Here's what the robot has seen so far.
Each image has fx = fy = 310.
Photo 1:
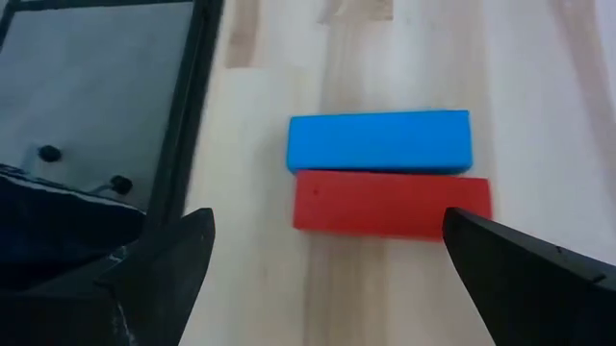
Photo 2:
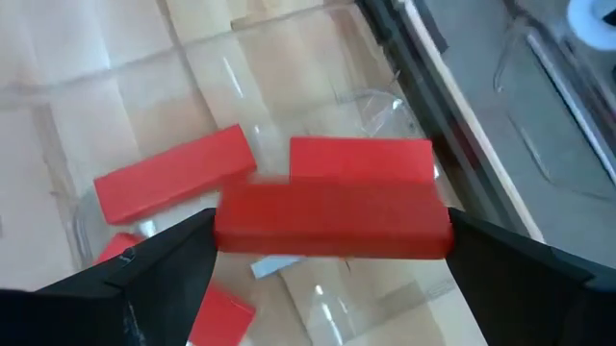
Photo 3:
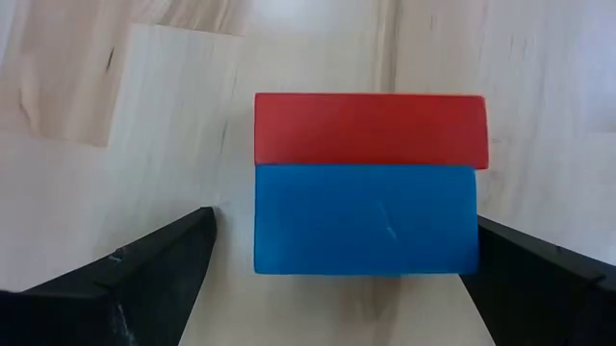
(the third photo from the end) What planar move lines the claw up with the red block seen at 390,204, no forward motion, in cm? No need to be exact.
Right 2 centimeters and up 0 centimeters

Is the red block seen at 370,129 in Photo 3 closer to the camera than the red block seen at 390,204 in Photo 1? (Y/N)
Y

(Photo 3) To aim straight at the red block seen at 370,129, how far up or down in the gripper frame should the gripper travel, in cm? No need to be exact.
Up 3 centimeters

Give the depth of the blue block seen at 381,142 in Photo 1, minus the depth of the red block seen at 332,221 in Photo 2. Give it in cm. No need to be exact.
3 centimeters

